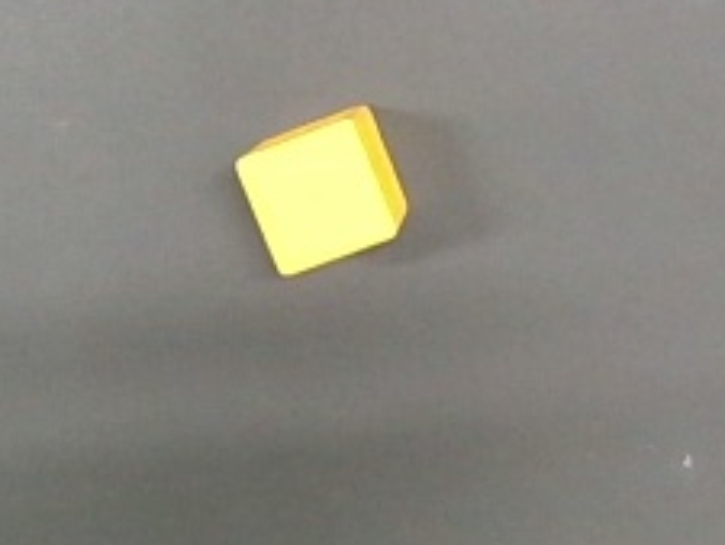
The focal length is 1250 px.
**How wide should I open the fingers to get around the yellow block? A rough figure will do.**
2 inches

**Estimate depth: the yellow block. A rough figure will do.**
19 inches

